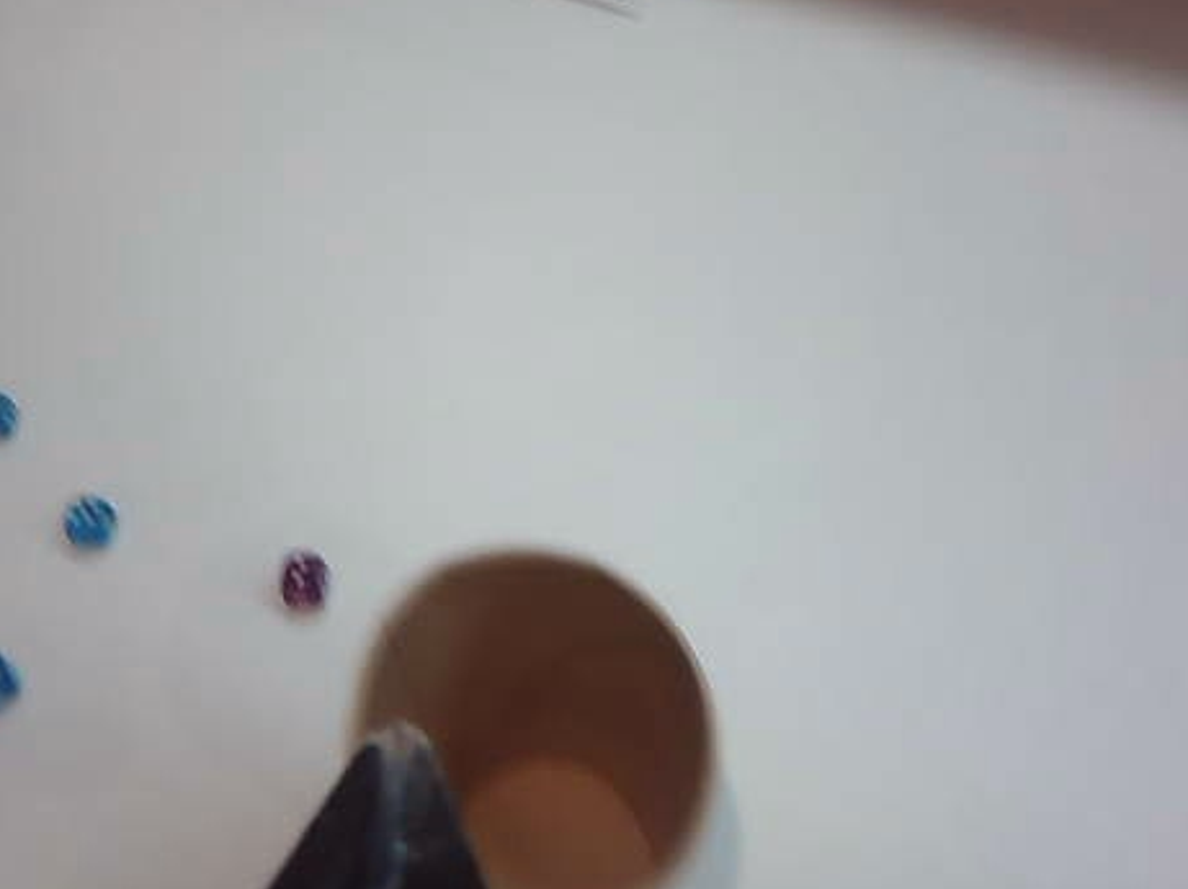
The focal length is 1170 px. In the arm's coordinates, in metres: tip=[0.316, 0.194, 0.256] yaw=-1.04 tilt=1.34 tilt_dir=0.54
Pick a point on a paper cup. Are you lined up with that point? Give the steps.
Paper cup: at (568, 712)
Going straight down, the gripper lands: below the image
Error right in the image ~ 0.010 m
Error up in the image ~ 0.093 m
Image right, in the arm's axes = (cos(yaw), sin(yaw)) = (cos(-1.04), sin(-1.04)) = (0.506, -0.862)
Image up, in the arm's axes = (-sin(yaw), cos(yaw)) = (0.862, 0.506)
Move = error right * image right + error up * image up = 0.010 * (0.506, -0.862) + 0.093 * (0.862, 0.506) = (0.085, 0.038) m
Goal = tip + move = (0.316, 0.194) + (0.085, 0.038) = (0.401, 0.232) m
Length of the move = sqrt(0.085**2 + 0.038**2) = 0.093 m
Lined up (within 0.02 m)? 0.093 >= 0.02, so no
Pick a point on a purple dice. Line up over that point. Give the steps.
Purple dice: at (305, 581)
Going straight down, the gripper lands: below the image
Error right in the image ~ -0.067 m
Error up in the image ~ 0.145 m
Image right, in the arm's axes = (cos(yaw), sin(yaw)) = (cos(-1.04), sin(-1.04)) = (0.506, -0.862)
Image up, in the arm's axes = (-sin(yaw), cos(yaw)) = (0.862, 0.506)
Move = error right * image right + error up * image up = -0.067 * (0.506, -0.862) + 0.145 * (0.862, 0.506) = (0.091, 0.131) m
Goal = tip + move = (0.316, 0.194) + (0.091, 0.131) = (0.407, 0.325) m
Length of the move = sqrt(0.091**2 + 0.131**2) = 0.160 m
Lined up before the move (within 0.02 m)? 0.160 >= 0.02, so no
